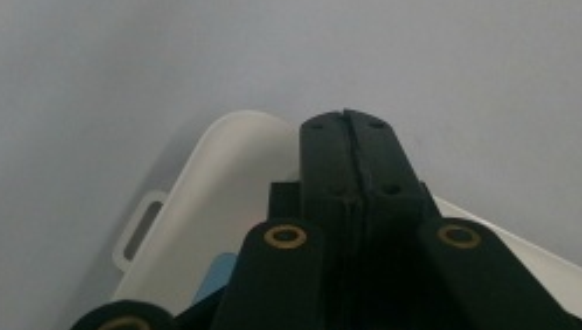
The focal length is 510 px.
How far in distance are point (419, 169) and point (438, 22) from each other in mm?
49

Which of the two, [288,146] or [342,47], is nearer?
[288,146]

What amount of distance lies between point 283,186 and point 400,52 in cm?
8.2

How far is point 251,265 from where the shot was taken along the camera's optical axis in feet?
0.218

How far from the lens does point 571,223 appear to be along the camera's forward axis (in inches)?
5.95

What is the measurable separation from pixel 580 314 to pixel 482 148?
0.213 ft

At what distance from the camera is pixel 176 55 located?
148 millimetres

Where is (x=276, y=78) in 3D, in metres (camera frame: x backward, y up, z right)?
(-0.150, 0.026, -0.004)

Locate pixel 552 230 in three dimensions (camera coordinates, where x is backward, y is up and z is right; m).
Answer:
(-0.150, -0.019, 0.077)

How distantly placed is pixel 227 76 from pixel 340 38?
0.037 m

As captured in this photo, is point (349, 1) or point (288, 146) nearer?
point (288, 146)

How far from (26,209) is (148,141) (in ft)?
0.117

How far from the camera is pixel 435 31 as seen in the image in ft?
0.522

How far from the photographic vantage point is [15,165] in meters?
0.137

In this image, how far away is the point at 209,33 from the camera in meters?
0.150

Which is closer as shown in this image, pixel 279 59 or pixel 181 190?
pixel 181 190

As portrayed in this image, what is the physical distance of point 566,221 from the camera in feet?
0.496

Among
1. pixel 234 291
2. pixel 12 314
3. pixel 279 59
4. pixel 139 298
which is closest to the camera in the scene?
pixel 234 291

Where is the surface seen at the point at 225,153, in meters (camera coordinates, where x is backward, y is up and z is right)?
(-0.115, 0.003, -0.015)

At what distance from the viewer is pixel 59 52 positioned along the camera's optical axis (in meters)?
0.144

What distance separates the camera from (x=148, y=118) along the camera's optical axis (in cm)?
14.3

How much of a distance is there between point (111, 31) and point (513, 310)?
0.431 ft

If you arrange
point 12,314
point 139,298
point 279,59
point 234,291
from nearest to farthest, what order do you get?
point 234,291
point 139,298
point 12,314
point 279,59
